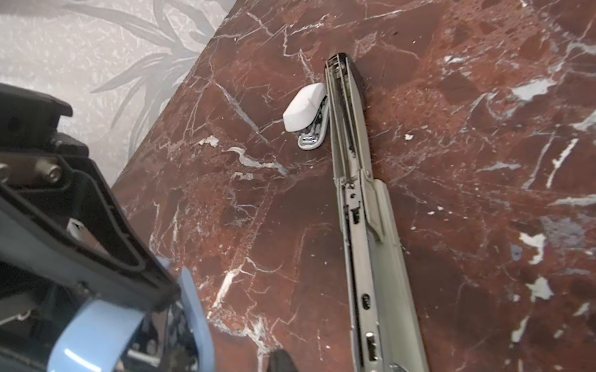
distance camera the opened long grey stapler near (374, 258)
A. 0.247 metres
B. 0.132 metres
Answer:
A
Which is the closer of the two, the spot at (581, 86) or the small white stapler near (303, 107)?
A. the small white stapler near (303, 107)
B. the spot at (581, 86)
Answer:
B
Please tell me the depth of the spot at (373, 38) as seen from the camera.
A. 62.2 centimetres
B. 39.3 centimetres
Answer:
B
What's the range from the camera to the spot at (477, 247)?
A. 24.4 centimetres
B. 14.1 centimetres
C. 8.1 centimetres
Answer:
A
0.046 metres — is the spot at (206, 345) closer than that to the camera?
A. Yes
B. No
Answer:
B
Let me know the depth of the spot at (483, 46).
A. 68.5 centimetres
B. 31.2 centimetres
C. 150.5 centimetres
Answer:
B
